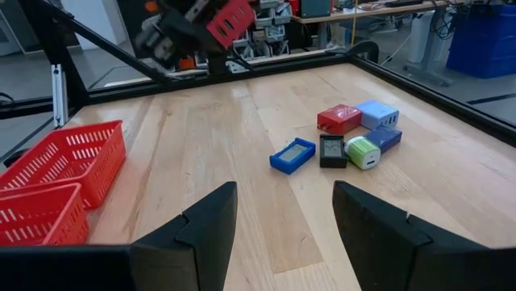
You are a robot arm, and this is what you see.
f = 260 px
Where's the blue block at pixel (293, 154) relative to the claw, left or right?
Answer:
I'm going with right.
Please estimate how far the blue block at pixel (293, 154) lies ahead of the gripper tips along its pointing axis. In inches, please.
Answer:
It's 9.3 inches.
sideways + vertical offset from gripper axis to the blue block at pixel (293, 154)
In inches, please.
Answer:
It's 1.4 inches right and 3.2 inches down in the gripper's frame.
